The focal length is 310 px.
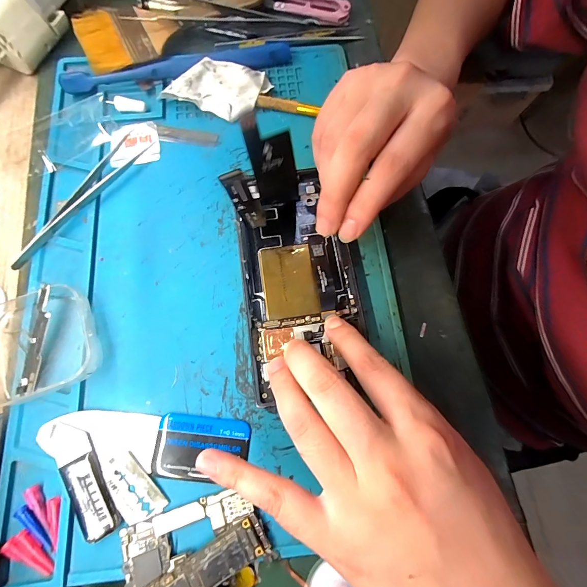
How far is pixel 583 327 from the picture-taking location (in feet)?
0.841

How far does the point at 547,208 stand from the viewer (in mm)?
287

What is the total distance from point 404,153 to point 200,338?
0.165 m

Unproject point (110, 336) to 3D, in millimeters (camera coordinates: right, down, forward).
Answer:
(-121, 28, 209)

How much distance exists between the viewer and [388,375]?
160mm

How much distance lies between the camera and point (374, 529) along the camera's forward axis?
0.129 m

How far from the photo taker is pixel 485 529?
123 millimetres

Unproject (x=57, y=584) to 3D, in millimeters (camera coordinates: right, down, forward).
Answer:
(-125, 154, 170)

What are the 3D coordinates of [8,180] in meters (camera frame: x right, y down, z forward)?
(-0.221, -0.087, 0.244)

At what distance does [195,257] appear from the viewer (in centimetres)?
22.5

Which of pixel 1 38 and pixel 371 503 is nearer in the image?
pixel 371 503

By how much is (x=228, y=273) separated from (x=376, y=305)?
106mm

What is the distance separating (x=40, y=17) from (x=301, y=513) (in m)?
0.397

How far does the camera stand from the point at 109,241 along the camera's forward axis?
0.228 m

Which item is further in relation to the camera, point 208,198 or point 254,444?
point 208,198

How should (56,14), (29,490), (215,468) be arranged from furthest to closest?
(56,14), (29,490), (215,468)

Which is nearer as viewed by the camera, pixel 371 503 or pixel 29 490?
pixel 371 503

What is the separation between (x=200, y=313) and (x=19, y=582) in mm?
168

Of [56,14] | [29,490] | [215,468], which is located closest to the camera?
[215,468]

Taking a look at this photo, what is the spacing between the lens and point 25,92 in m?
0.271

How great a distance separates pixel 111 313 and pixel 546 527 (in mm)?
1168

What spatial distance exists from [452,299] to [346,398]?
0.123 meters

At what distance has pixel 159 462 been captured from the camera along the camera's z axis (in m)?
0.187
